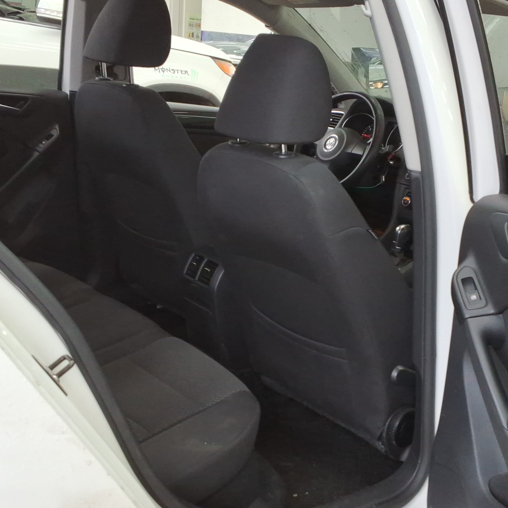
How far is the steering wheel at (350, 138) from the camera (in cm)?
270.5
